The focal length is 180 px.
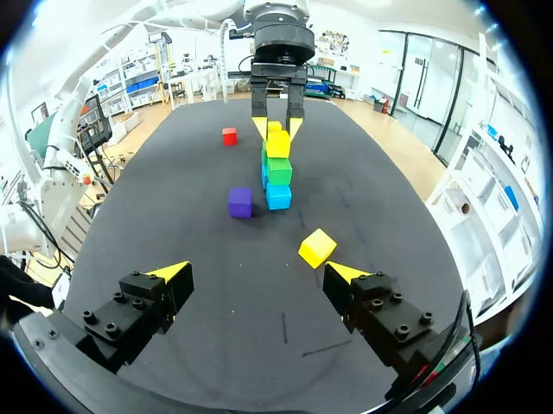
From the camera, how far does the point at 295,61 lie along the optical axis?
0.612 ft

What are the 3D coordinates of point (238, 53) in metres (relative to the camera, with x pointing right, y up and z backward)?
(-0.554, 3.071, -2.860)

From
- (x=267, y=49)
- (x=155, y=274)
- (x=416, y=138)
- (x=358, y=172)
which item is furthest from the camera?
(x=416, y=138)

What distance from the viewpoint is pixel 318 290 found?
18.6 cm

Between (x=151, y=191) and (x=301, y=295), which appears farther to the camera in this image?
(x=151, y=191)

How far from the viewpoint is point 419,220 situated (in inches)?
10.02

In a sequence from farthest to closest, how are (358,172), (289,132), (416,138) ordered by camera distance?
(416,138) → (358,172) → (289,132)

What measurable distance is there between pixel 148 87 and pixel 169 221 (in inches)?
177.33

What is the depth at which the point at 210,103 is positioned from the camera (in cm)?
63.4

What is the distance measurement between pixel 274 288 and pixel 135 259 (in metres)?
0.192

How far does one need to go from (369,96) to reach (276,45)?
5.476 m

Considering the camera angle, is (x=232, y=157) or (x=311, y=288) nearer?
(x=311, y=288)

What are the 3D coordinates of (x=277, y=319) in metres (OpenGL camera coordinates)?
(0.014, -0.126, -0.163)

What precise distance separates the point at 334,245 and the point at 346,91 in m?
4.972

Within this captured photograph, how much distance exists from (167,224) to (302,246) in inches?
7.61

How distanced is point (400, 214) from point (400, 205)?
0.082 feet

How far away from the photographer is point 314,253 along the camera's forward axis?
0.626 ft

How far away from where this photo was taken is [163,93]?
301.4cm

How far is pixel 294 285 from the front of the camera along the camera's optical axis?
191mm

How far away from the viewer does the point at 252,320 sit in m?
0.162

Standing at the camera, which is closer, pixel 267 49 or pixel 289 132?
pixel 267 49

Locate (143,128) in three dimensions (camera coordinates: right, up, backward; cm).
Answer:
(-196.6, 119.0, -232.7)

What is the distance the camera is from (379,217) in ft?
0.854
